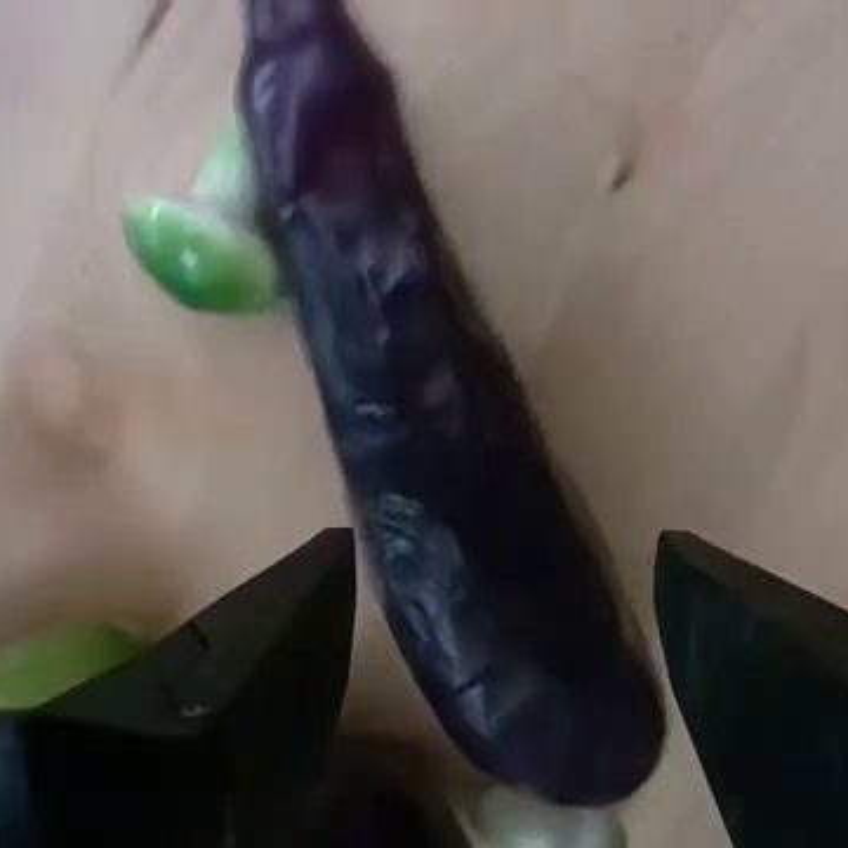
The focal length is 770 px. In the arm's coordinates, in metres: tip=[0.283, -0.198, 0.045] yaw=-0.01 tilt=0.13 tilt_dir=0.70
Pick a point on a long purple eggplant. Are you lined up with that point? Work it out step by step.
Long purple eggplant: pixel (429, 472)
Going straight down, the gripper lands at: (466, 524)
Gap right in the picture ≈ -0.005 m
Gap up in the picture ≈ 0.009 m
Picture right, in the arm's axes = (cos(yaw), sin(yaw)) = (cos(-0.01), sin(-0.01)) = (1.000, -0.010)
Picture up, in the arm's axes = (-sin(yaw), cos(yaw)) = (0.010, 1.000)
Move = gap right × picture right + gap up × picture up = -0.005 × (1.000, -0.010) + 0.009 × (0.010, 1.000) = (-0.005, 0.009) m
Target = tip + move = (0.283, -0.198) + (-0.005, 0.009) = (0.278, -0.189) m
Distance to move = √((-0.005)² + 0.009²) = 0.010 m
Lined up (within 0.02 m)? 0.010 < 0.02, so yes
